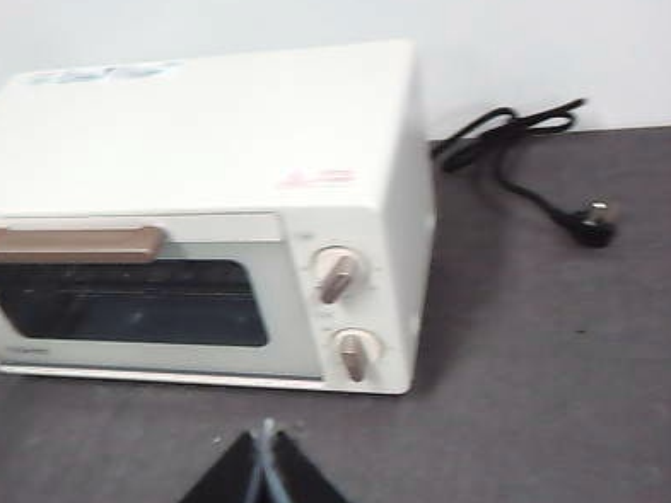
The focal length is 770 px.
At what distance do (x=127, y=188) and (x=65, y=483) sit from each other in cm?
24.5

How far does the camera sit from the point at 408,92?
0.555 metres

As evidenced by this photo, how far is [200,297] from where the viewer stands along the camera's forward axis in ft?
1.777

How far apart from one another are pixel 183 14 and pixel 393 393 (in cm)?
45.7

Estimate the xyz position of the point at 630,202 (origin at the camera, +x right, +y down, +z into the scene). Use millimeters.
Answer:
(266, -44, 732)

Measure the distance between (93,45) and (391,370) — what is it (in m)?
0.514

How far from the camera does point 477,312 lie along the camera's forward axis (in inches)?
25.81

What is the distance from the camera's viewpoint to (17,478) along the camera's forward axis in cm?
58.7

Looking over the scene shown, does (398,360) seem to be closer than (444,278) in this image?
Yes

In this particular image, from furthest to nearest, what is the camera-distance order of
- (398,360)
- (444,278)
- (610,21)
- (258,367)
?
(610,21) > (444,278) > (258,367) > (398,360)

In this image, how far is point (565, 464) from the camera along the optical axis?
0.534 meters

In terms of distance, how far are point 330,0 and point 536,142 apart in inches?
10.08

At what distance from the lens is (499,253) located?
0.708 m

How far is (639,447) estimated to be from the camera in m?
0.537

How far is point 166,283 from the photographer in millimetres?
538

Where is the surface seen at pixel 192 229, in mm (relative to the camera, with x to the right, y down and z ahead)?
(-92, -15, 491)

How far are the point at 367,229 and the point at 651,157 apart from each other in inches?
16.74

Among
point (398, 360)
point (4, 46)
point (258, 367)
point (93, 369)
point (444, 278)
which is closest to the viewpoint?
point (398, 360)

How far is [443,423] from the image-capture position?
1.883 ft

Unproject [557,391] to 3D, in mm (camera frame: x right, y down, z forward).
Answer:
(163, 104, 582)

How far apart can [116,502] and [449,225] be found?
1.287 ft

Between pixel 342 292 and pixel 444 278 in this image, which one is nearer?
pixel 342 292

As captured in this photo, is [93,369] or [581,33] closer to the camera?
[93,369]
